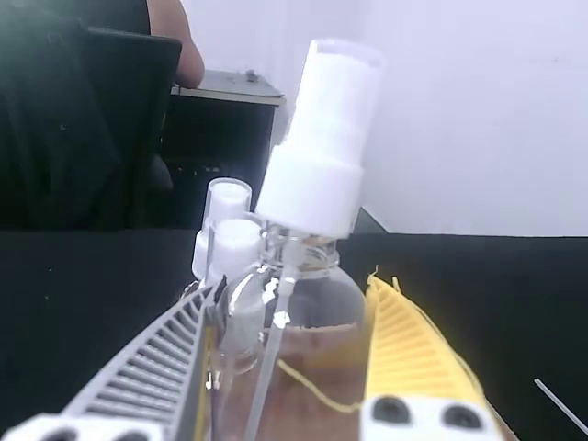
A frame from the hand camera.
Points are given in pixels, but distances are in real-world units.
how far apart the spot at <177, 277> and the spot at <446, 77>

About 96.6 cm, straight-line.

how far apart the spot at <16, 241> and the spot at <73, 153>

About 21.5 cm, straight-line.

how far apart the spot at <407, 413> and the spot at <484, 28>

About 110.3 cm, straight-line.

